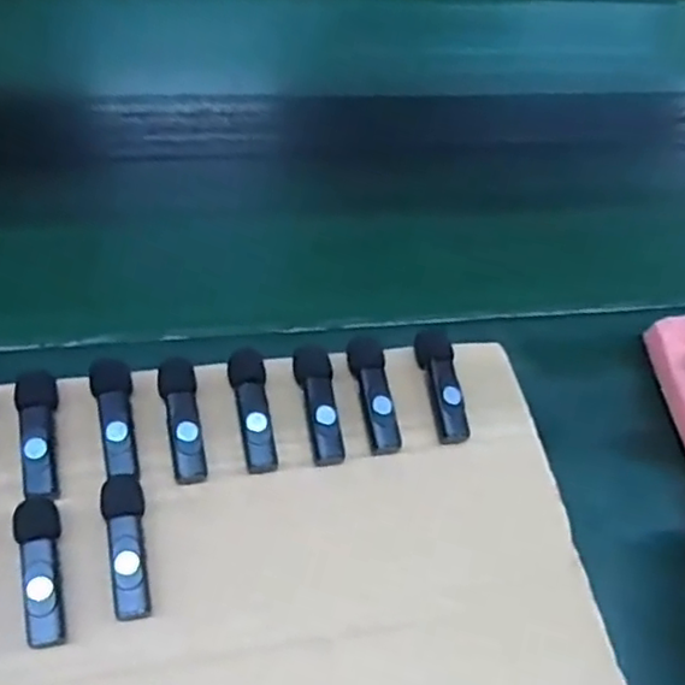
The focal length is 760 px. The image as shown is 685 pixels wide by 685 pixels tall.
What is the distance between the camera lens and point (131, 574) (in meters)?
0.321

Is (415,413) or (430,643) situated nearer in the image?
(430,643)

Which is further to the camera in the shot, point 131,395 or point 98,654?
point 131,395

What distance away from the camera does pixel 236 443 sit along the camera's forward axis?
0.372 m

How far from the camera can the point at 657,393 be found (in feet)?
1.593

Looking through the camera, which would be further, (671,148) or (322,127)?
(671,148)

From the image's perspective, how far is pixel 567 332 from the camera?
0.511 m

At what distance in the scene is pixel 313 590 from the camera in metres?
0.347

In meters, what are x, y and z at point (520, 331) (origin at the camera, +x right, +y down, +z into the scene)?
(0.118, -0.006, 0.507)

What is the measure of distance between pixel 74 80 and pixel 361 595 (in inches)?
26.71

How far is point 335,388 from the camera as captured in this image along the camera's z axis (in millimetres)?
392

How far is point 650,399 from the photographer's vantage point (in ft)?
1.589

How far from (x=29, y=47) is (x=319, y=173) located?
0.379 m

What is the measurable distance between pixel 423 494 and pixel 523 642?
84 mm

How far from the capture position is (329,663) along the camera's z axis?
0.328m

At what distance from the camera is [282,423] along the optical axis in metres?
0.381

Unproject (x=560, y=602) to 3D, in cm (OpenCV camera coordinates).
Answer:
(10.4, 12.4, 35.6)

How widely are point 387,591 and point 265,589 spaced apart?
58 mm

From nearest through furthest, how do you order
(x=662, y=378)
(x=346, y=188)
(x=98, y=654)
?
(x=98, y=654), (x=662, y=378), (x=346, y=188)

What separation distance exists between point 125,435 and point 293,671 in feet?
0.442

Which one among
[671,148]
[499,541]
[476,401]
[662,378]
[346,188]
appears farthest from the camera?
[671,148]

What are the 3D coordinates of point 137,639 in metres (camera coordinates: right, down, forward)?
(-0.089, 0.129, 0.318)

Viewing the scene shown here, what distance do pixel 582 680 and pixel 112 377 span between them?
10.48 inches
